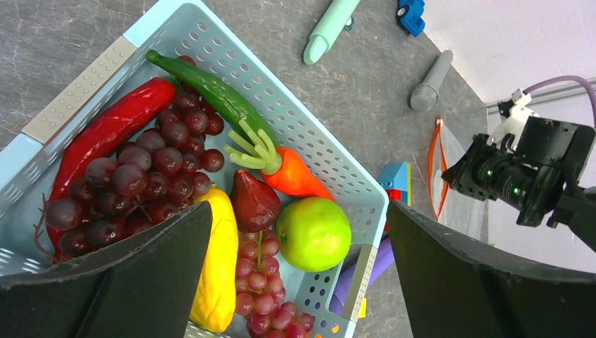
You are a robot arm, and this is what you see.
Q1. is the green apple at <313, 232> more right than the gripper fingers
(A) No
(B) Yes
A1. B

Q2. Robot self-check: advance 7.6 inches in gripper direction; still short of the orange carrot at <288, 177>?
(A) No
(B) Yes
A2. A

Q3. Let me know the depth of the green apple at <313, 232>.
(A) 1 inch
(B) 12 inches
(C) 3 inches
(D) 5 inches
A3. B

